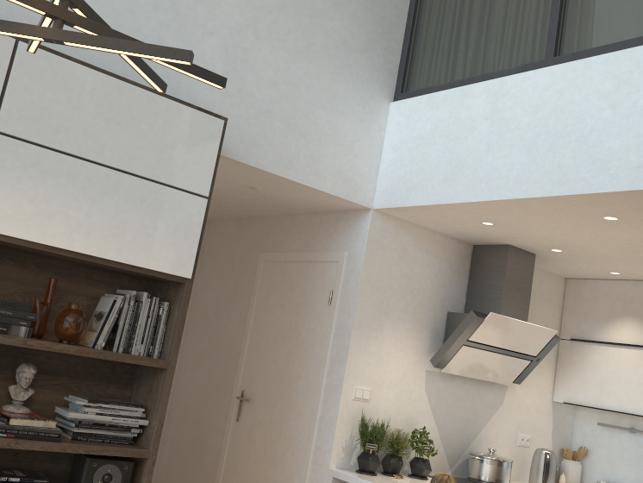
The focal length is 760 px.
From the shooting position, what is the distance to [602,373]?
5.54 meters

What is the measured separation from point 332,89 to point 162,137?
140cm

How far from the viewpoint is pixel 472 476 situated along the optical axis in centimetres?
501

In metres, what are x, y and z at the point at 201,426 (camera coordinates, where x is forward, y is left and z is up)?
(5.63, 0.87, -1.34)

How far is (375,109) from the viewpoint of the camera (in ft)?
15.5

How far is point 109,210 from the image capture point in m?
3.30

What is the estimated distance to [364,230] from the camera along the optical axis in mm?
4722

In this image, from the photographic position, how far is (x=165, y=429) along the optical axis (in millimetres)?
6017

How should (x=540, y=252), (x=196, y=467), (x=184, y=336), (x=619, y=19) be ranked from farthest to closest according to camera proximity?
(x=184, y=336), (x=196, y=467), (x=540, y=252), (x=619, y=19)

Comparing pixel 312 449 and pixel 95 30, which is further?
pixel 312 449

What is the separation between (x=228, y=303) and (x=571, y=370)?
103 inches

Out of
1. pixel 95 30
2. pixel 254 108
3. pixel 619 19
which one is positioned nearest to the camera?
pixel 95 30

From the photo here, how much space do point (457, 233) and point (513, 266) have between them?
45 centimetres

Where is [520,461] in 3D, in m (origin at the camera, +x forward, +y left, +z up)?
(5.56, -1.43, -1.58)

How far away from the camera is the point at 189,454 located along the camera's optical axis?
5.67 m

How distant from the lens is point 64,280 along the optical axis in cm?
351

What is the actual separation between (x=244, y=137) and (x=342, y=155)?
0.70 metres

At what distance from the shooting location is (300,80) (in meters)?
4.38

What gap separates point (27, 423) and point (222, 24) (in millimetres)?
2214

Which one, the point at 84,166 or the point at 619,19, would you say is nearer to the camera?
the point at 84,166

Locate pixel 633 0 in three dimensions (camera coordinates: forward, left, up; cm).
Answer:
(364, -151, 116)

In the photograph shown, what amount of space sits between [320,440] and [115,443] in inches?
58.9

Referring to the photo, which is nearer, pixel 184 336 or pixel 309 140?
pixel 309 140
